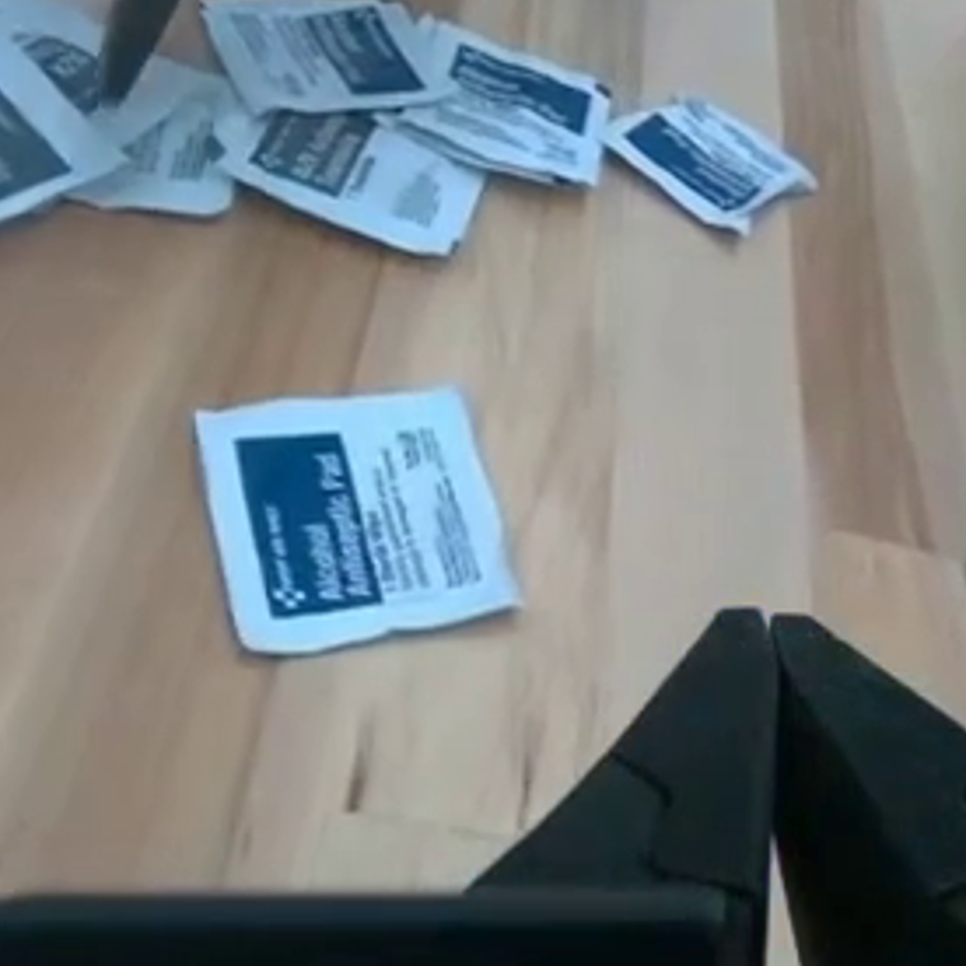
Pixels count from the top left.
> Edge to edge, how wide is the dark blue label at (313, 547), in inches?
Approx. 0.7 inches
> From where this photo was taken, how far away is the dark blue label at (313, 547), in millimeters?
Approx. 197 millimeters
